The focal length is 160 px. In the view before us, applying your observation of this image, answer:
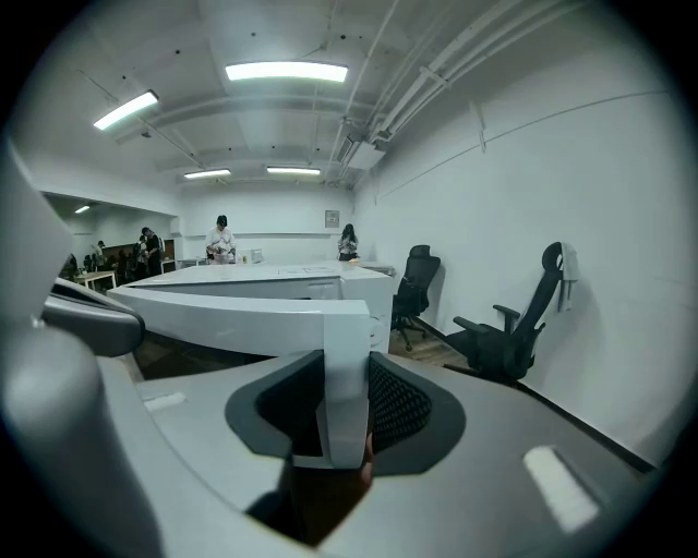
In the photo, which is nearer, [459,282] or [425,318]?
[459,282]

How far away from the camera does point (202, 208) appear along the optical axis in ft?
12.305

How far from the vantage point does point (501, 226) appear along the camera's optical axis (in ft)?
3.574

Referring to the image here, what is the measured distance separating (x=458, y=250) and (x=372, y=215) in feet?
8.125

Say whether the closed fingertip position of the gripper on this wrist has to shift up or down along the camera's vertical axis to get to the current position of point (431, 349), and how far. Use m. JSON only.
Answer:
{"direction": "down", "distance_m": 0.777}

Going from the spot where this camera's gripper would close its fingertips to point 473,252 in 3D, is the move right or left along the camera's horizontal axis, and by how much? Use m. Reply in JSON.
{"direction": "right", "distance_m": 1.200}

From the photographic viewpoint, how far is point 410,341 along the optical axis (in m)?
1.780

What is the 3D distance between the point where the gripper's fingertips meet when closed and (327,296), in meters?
0.151

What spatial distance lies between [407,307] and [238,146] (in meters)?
4.601

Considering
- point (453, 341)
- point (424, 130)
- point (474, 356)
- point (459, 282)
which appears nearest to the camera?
point (474, 356)

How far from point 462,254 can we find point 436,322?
885mm

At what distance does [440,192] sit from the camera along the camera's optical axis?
173.9 centimetres

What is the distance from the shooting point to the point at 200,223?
3812mm

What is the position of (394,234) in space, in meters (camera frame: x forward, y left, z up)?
(2.832, -0.767, 0.681)

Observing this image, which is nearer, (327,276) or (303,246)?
(327,276)

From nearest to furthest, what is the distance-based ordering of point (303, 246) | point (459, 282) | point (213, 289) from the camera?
1. point (213, 289)
2. point (459, 282)
3. point (303, 246)

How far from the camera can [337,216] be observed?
493.2 cm

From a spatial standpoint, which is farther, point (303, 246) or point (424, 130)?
point (303, 246)

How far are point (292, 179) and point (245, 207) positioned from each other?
1.595 meters

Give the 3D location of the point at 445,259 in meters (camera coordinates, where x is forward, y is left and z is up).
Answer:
(1.753, -1.090, 0.155)

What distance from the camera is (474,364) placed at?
0.822m

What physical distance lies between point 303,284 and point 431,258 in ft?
5.903

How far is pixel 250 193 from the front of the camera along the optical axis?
4.112 m

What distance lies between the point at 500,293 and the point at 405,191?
2019mm

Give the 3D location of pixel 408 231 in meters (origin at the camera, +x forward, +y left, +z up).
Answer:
(2.433, -0.887, 0.644)

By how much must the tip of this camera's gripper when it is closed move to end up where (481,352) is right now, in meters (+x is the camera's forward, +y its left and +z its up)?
(0.689, -0.802, -0.430)

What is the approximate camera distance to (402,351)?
1.613 m
